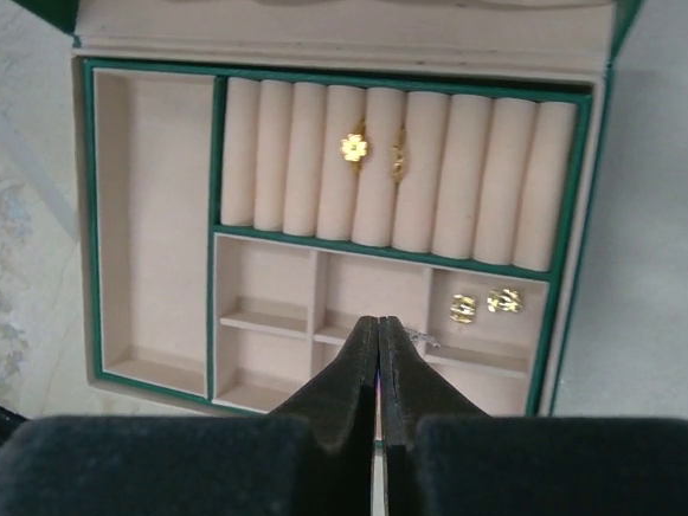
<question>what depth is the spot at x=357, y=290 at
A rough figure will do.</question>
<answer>23 centimeters</answer>
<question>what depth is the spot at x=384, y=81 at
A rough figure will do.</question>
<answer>20 centimeters</answer>
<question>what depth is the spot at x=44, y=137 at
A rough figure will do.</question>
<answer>33 centimeters</answer>
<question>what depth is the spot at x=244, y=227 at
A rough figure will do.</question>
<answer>23 centimeters</answer>
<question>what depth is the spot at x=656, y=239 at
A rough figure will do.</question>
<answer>22 centimeters</answer>
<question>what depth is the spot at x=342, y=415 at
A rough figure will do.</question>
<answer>8 centimeters</answer>
